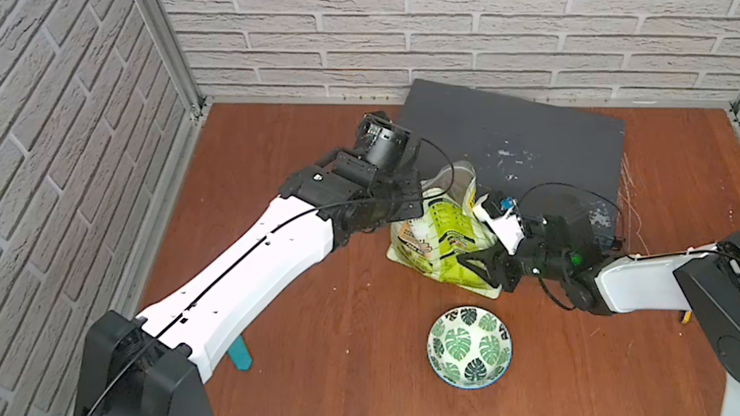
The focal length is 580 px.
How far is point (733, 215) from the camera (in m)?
1.062
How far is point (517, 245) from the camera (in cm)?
86.4
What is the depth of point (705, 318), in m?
0.542
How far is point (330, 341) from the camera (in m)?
0.907
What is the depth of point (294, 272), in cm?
54.4
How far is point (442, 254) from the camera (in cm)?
90.7
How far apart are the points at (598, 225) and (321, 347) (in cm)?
50.0
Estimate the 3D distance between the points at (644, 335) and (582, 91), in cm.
54.8
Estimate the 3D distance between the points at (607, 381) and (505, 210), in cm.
30.8
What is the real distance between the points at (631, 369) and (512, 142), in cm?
45.3
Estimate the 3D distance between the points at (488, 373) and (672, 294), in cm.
35.2
